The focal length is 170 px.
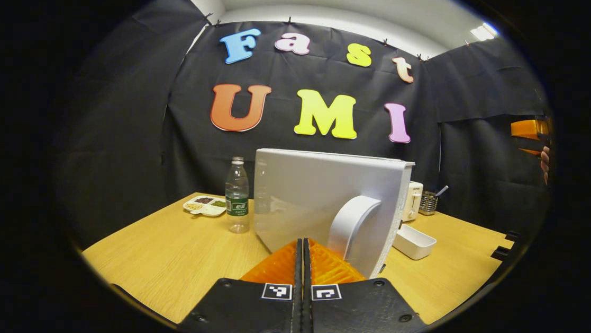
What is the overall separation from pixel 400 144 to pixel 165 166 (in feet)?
4.265

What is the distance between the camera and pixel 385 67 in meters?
0.843

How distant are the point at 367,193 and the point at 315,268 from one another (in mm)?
80

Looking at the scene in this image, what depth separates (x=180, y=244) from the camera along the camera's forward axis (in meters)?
0.274

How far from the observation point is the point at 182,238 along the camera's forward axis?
11.77 inches

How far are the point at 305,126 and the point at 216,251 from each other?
713mm

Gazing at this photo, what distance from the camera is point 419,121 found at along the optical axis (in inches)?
33.89

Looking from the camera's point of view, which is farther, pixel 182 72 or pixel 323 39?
pixel 323 39

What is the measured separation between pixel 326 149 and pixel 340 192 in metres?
0.698

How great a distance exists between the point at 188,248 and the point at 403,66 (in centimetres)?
157.7

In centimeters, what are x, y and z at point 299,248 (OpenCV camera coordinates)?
(0.2, 7.2, 11.8)

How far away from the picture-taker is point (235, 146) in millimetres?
765

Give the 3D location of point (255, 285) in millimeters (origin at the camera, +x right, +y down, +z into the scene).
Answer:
(-22, 68, 64)

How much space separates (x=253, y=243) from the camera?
0.350 metres

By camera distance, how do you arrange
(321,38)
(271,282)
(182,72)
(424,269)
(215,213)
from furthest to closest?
(321,38) > (182,72) > (215,213) > (424,269) > (271,282)

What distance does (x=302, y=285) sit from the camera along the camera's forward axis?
72 millimetres

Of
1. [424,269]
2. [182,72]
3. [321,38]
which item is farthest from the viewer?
[321,38]

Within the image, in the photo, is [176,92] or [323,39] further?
[323,39]

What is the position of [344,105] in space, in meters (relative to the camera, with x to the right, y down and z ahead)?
(0.264, -0.376, 0.840)

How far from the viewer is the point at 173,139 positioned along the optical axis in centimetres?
68.9

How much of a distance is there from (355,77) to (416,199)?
829 millimetres

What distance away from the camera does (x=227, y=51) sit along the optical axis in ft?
2.326

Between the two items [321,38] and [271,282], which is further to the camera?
[321,38]
